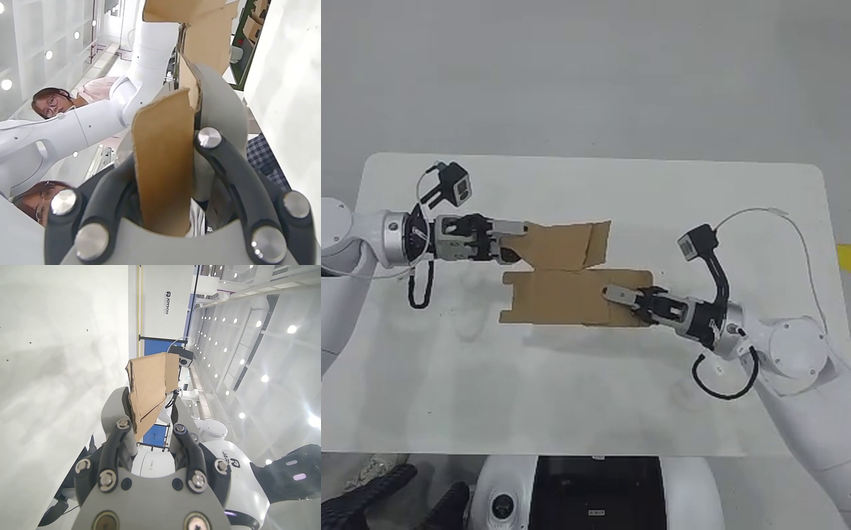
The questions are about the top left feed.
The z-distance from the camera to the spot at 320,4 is 32.3 cm.
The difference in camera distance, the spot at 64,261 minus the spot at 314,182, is -28.2 cm.
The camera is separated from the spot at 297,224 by 6.7 cm.
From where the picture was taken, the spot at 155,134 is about 8.4 cm away.
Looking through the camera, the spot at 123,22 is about 629.6 cm away.
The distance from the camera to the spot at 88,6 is 626.4 cm.
